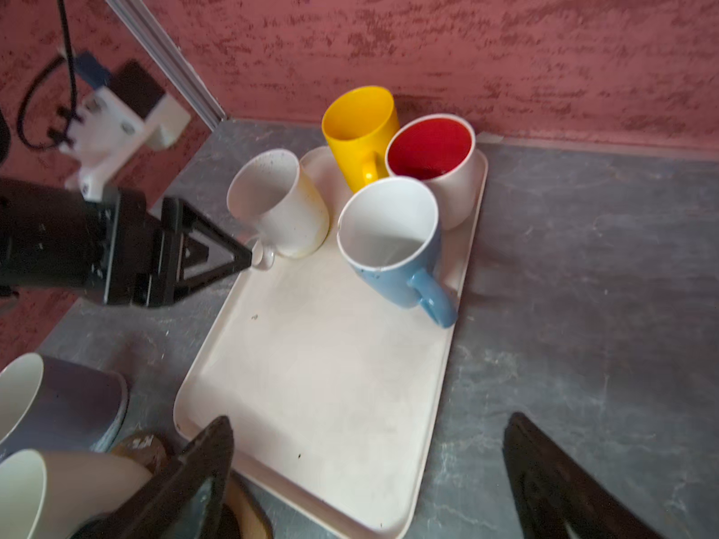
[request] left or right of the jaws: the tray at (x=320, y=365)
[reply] left
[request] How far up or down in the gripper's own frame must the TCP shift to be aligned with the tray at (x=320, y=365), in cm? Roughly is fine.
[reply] down 14
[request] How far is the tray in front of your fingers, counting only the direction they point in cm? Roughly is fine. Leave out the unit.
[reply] 17
